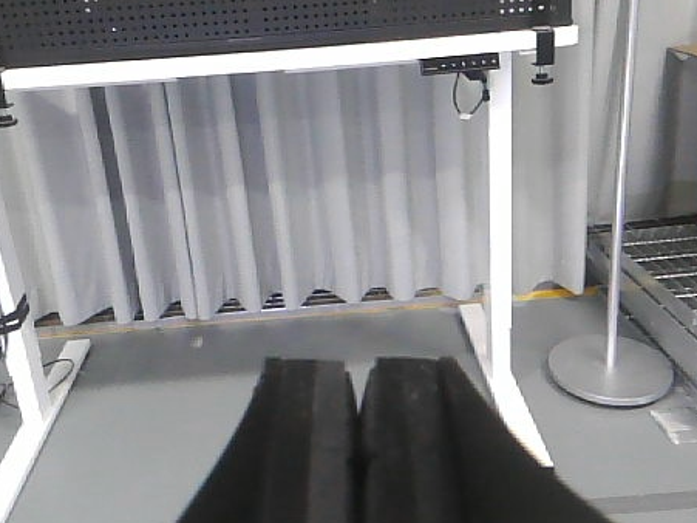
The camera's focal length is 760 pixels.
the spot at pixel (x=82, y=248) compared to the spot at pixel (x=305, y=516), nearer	the spot at pixel (x=305, y=516)
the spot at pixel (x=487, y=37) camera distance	1.22 meters
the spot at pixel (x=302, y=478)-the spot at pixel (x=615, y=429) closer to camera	the spot at pixel (x=302, y=478)
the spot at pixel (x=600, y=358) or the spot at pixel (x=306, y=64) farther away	the spot at pixel (x=600, y=358)
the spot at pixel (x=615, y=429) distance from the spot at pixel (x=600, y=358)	0.25 meters
